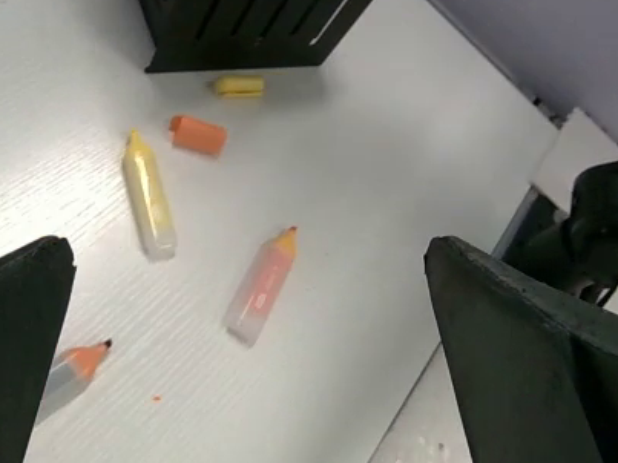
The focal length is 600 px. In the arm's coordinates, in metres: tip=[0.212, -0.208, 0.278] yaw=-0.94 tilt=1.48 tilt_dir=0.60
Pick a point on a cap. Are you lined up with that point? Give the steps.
Cap: at (200, 135)
Where the gripper would land if lowered straight down: (80, 440)
Error right in the image: about 0.052 m
Error up in the image: about 0.233 m
Image right, in the arm's axes = (cos(yaw), sin(yaw)) = (cos(-0.94), sin(-0.94)) = (0.590, -0.808)
Image up, in the arm's axes = (-sin(yaw), cos(yaw)) = (0.808, 0.590)
Move = error right * image right + error up * image up = 0.052 * (0.590, -0.808) + 0.233 * (0.808, 0.590) = (0.219, 0.095) m
New position = tip + move = (0.212, -0.208) + (0.219, 0.095) = (0.431, -0.113) m
Length of the move = sqrt(0.219^2 + 0.095^2) = 0.239 m
Lined up (within 0.02 m)? 0.239 >= 0.02, so no
